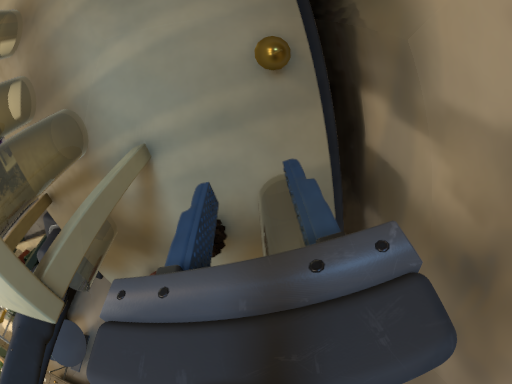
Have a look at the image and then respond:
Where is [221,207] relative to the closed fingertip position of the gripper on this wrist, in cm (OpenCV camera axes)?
(-4.5, 2.8, 16.6)

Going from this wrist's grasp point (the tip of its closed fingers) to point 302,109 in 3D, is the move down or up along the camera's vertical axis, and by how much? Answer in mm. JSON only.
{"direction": "up", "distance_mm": 90}

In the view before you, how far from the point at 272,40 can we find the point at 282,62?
0.026 metres

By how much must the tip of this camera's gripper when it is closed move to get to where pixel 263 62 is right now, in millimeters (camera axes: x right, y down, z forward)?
(13, -129, 54)

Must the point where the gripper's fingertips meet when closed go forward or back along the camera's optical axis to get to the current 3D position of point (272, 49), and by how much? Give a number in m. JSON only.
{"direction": "forward", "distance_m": 0.028}

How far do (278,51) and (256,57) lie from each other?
0.138ft

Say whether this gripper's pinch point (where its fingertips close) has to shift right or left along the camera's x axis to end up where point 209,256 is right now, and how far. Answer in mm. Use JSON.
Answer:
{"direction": "left", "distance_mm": 20}

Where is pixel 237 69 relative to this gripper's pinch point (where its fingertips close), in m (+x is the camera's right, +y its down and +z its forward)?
(-0.015, -0.126, 0.063)

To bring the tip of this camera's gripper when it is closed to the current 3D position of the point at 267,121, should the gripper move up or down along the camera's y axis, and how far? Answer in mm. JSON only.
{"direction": "up", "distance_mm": 76}

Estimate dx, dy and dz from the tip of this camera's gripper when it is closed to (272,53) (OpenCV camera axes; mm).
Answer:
(20, -122, 26)

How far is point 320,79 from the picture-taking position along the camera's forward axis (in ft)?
0.805

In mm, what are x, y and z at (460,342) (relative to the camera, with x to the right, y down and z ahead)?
(201, 148, 118)

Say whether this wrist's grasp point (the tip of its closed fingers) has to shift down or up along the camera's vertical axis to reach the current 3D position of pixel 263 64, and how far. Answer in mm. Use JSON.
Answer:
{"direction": "up", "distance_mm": 130}

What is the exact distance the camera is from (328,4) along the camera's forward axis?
9.22 inches

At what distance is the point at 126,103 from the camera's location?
22.7 cm

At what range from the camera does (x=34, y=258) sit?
1134mm

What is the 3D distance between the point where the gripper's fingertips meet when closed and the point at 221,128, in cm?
12.7

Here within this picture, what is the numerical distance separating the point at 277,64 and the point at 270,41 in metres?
0.025

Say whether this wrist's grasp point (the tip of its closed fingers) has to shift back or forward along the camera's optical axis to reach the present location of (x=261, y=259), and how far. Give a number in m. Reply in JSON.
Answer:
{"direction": "back", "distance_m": 0.086}

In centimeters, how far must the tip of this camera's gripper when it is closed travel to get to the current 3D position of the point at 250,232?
20.8
